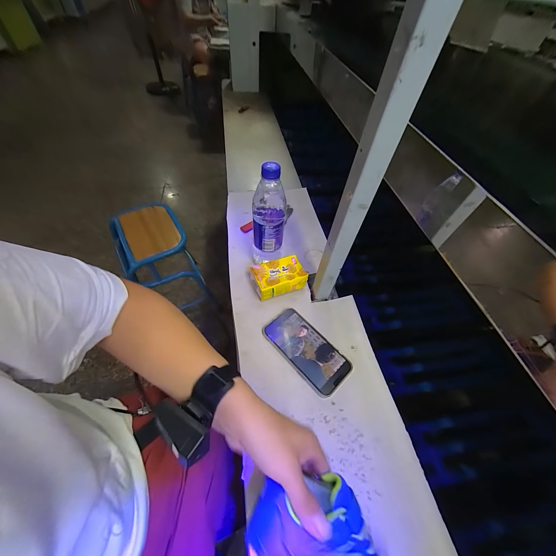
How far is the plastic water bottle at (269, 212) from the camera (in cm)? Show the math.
Edges: (268, 161), (271, 260)
Real size across the view ≈ 19.4 cm
Apparent size = sqrt((271 - 268)^2 + (260 - 161)^2) = 99 px
Focal length ≈ 240 px
Depth = focal length * real size / apparent size = 240 * 19.4 / 99 = 47.0 cm
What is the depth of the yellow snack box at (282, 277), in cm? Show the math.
Edges: (253, 286), (305, 270)
Real size across the view ≈ 11.4 cm
Apparent size = sqrt((305 - 253)^2 + (286 - 270)^2) = 54 px
Depth = focal length * real size / apparent size = 240 * 11.4 / 54 = 50.7 cm
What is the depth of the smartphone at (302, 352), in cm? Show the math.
Edges: (274, 318), (340, 384)
Real size across the view ≈ 17.1 cm
Apparent size = sqrt((340 - 274)^2 + (384 - 318)^2) = 93 px
Depth = focal length * real size / apparent size = 240 * 17.1 / 93 = 44.1 cm
